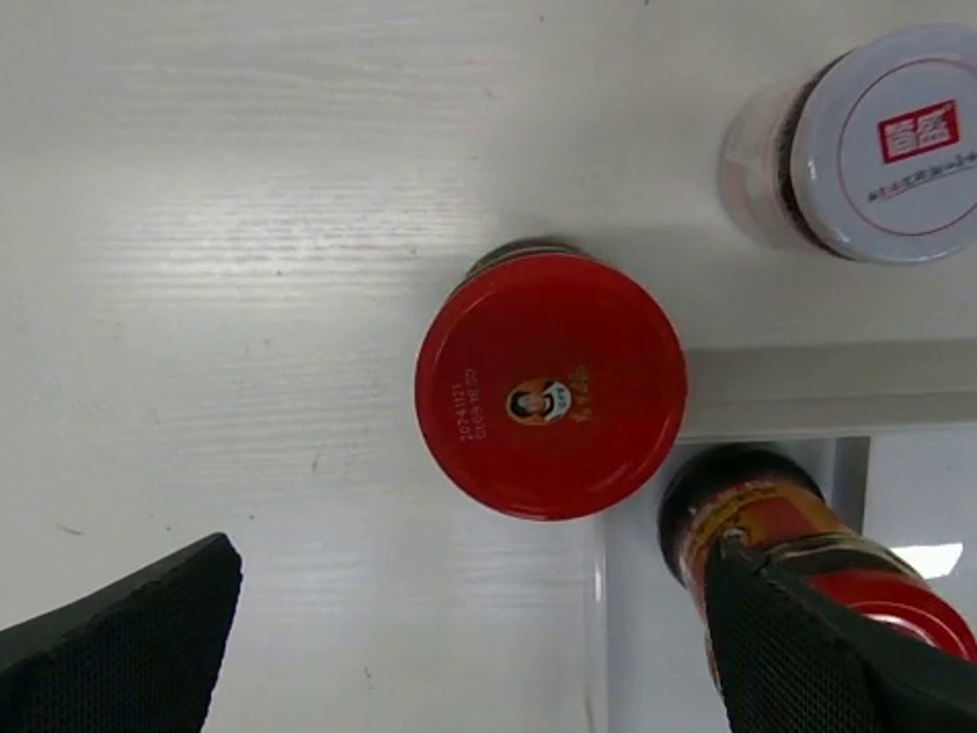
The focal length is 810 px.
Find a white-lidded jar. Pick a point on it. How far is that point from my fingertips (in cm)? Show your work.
Where the fingertips would meet: at (465, 547), depth ≈ 14.9 cm
White-lidded jar: at (893, 157), depth ≈ 21.3 cm
Ahead = object depth - fingertip depth = 21.3 - 14.9 = 6.4 cm
Right of the fingertips ≈ 11.1 cm
Down from the fingertips ≈ -9.7 cm
Distance = sqrt(ahead^2 + right^2 + down^2) = sqrt(6.4^2 + 11.1^2 + (-9.7)^2) = 16.1 cm
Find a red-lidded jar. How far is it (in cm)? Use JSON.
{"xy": [748, 495], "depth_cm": 27.7}
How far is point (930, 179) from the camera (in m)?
0.215
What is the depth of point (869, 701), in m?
0.080
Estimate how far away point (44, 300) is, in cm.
32.2
